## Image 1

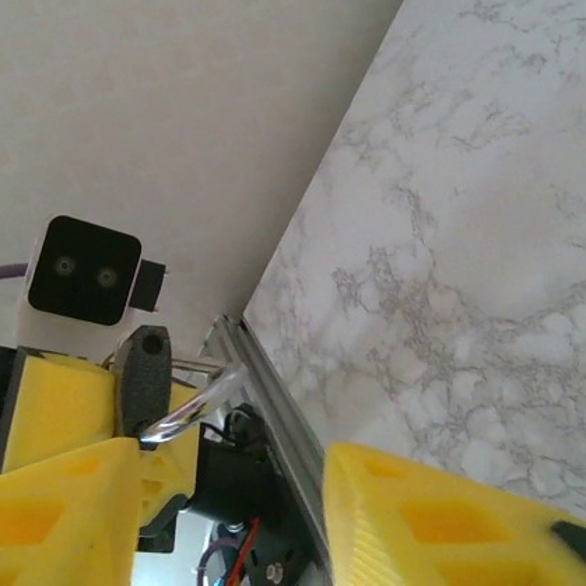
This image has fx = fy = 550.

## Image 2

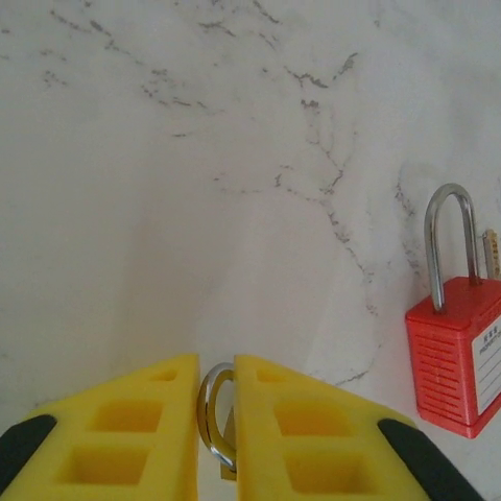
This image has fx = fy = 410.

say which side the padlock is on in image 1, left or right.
Left
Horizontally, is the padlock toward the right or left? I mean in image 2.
Right
